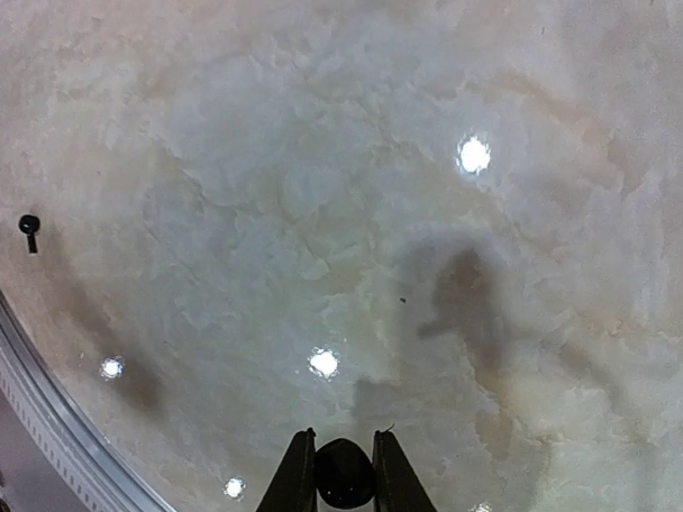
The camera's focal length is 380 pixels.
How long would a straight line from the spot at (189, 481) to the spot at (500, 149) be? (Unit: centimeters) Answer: About 25.5cm
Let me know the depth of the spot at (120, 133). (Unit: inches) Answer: About 7.7in
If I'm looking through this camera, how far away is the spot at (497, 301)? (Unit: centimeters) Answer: About 14.3cm
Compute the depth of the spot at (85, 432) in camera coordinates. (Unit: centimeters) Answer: About 23.8cm
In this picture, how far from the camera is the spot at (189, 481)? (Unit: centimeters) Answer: About 20.5cm
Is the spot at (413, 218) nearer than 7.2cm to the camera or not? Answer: No
